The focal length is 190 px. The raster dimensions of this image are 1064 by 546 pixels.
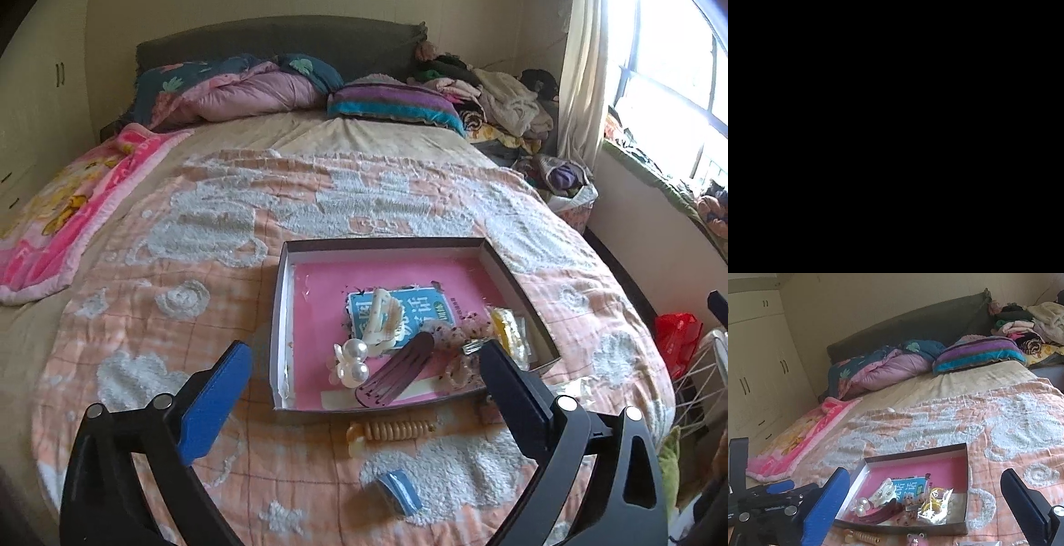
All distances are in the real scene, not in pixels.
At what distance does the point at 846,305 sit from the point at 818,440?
2141 millimetres

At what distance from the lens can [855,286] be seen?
219.1cm

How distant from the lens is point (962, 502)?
0.298 metres

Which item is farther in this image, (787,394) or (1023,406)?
(787,394)

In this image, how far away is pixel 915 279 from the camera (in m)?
1.963

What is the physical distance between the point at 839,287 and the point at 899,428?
2527 millimetres

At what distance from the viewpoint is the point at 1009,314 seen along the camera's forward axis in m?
1.400

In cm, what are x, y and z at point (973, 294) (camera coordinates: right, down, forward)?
(84.6, -137.0, 179.8)

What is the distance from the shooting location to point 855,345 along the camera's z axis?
234.2 cm

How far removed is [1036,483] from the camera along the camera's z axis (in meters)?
0.268

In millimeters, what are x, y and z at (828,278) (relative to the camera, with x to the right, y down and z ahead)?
(-1084, -1923, 2231)

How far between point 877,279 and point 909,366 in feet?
5.177

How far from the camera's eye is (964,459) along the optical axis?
1.398 ft

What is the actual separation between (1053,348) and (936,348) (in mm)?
1016

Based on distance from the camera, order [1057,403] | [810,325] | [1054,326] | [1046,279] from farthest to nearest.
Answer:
1. [810,325]
2. [1046,279]
3. [1054,326]
4. [1057,403]

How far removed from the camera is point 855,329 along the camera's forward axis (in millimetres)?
2422

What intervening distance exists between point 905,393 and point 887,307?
1.583 m

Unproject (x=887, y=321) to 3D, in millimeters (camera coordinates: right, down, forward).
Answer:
(-133, -1085, 2197)

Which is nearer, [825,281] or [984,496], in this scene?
[984,496]

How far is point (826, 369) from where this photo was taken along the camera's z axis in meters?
2.783

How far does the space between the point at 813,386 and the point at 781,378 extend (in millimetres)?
631

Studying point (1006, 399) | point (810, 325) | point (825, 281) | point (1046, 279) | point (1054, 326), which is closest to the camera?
point (1006, 399)

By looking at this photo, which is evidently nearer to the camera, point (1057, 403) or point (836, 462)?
point (1057, 403)
